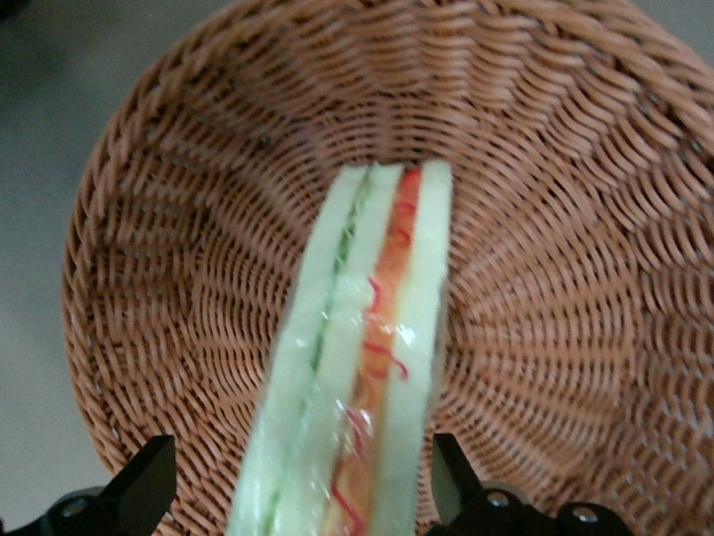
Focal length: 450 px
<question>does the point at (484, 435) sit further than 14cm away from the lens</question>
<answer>yes</answer>
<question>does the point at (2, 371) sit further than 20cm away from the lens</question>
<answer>yes</answer>
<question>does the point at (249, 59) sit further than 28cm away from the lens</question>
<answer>no</answer>
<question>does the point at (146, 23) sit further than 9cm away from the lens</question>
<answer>yes</answer>
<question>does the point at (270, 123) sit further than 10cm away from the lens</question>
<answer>yes</answer>
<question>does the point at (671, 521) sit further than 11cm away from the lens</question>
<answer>yes</answer>
